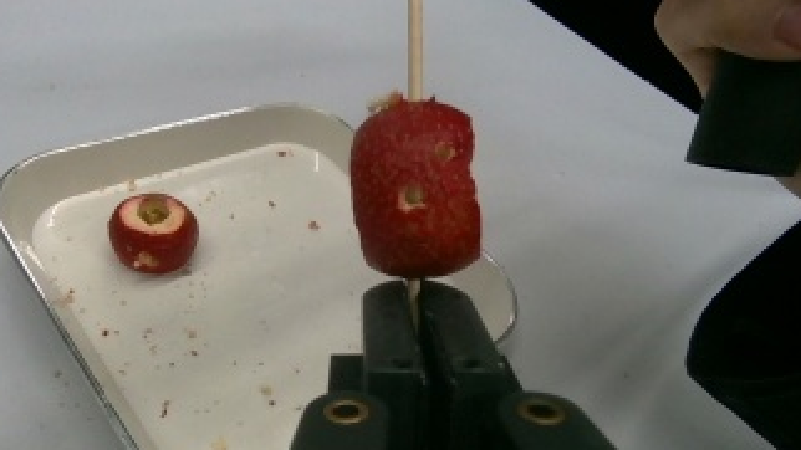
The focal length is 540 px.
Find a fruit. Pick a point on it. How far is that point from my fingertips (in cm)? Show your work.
Where the fingertips would meet: at (402, 331), depth ≈ 11.4 cm
Fruit: at (152, 227), depth ≈ 18.2 cm
Forward = object depth - fingertip depth = 18.2 - 11.4 = 6.8 cm
Right of the fingertips ≈ -7.8 cm
Down from the fingertips ≈ -3.1 cm
Distance = √(forward² + right² + down²) = √(6.8² + (-7.8)² + (-3.1)²) = 10.8 cm
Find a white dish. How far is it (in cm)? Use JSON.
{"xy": [202, 344], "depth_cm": 17.9}
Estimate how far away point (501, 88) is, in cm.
36.6
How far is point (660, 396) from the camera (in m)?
0.22
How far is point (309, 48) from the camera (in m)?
0.33
